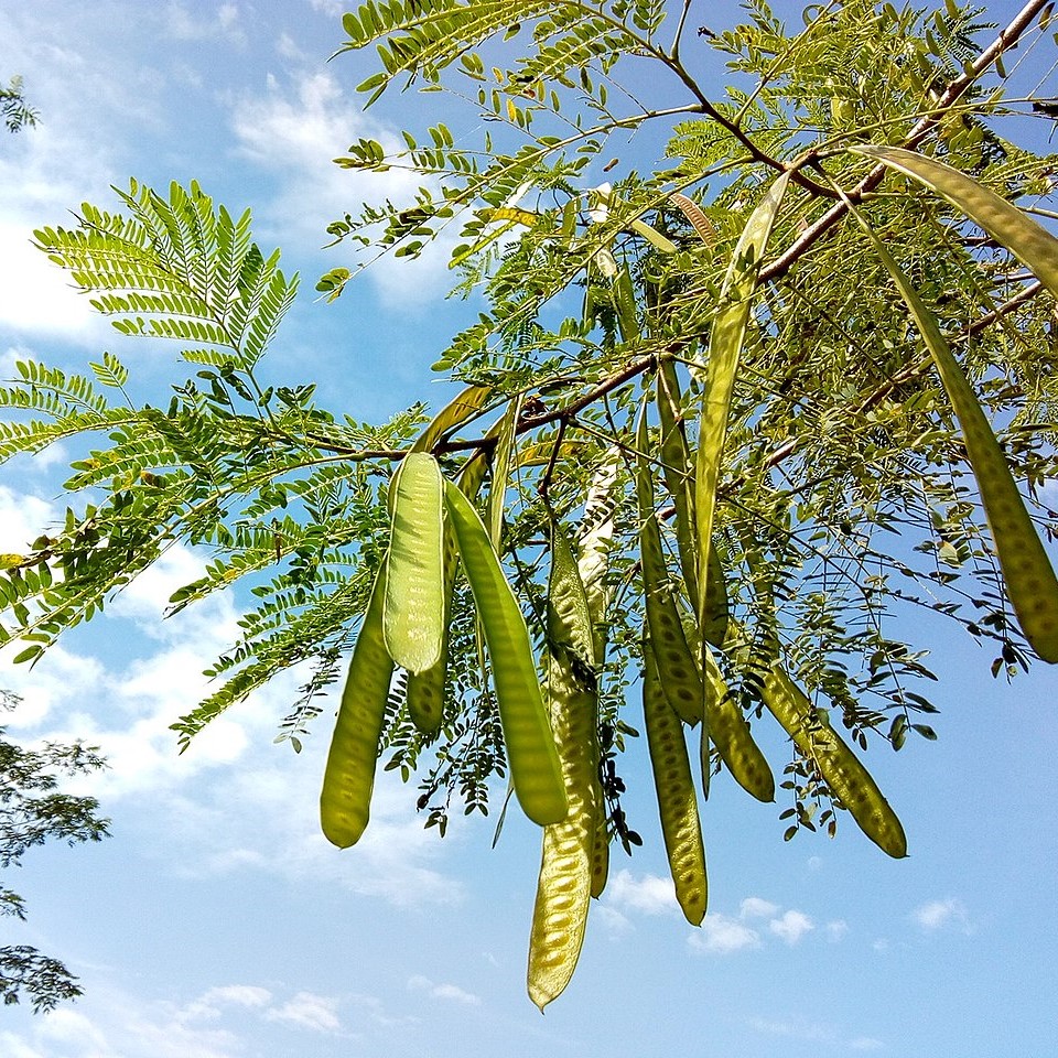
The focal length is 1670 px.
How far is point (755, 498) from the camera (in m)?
0.928
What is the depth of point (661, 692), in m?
0.813
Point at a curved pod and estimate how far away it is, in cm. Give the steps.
Pixel: (510, 670)
Endpoints: (454, 485), (553, 822)
Size in pixels = sqrt((553 - 454)^2 + (822 - 485)^2) = 351 px
Physical size ≈ 13.0 cm
Distance from the camera = focal length * physical size / size in pixels = 1670 * 13.0 / 351 = 61.9 cm
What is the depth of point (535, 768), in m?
0.605
